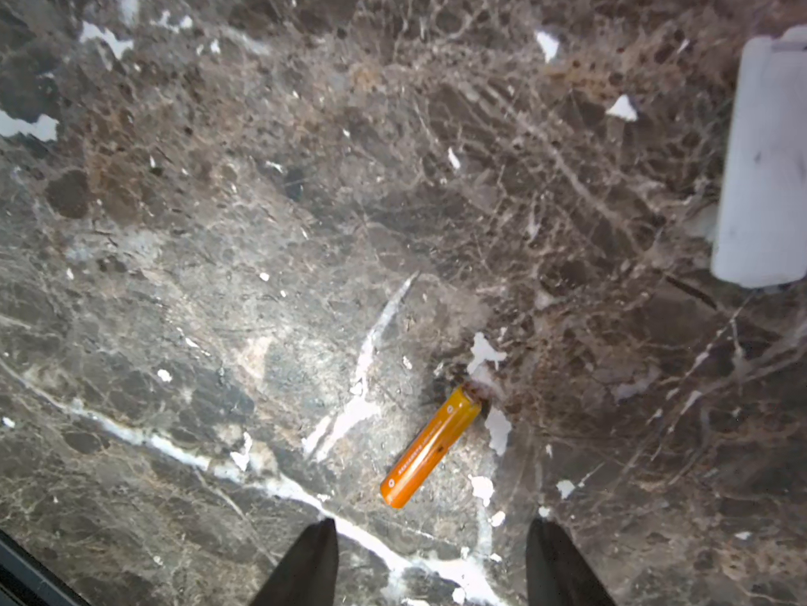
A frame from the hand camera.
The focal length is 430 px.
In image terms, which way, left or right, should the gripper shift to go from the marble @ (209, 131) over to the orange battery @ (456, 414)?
right
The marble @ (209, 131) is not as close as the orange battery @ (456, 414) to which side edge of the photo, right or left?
right
